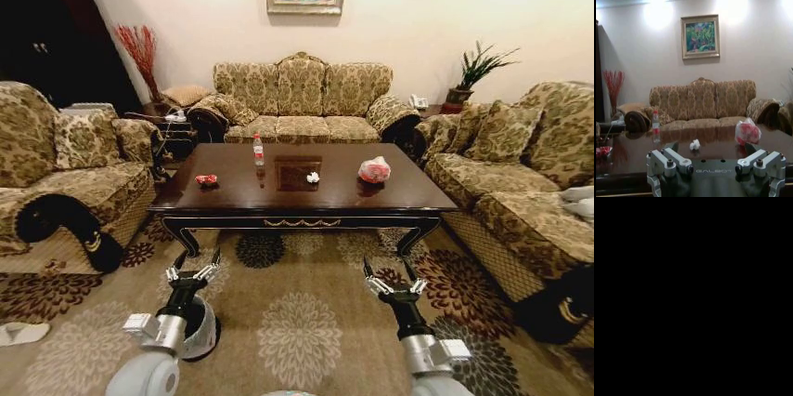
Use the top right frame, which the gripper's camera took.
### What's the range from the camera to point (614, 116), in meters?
approximately 2.717 m

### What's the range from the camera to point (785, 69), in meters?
approximately 2.550 m

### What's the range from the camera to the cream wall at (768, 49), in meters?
approximately 2.579 m

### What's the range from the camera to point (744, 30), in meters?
approximately 2.622 m

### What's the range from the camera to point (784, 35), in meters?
approximately 2.534 m

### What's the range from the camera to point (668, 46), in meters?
approximately 2.806 m

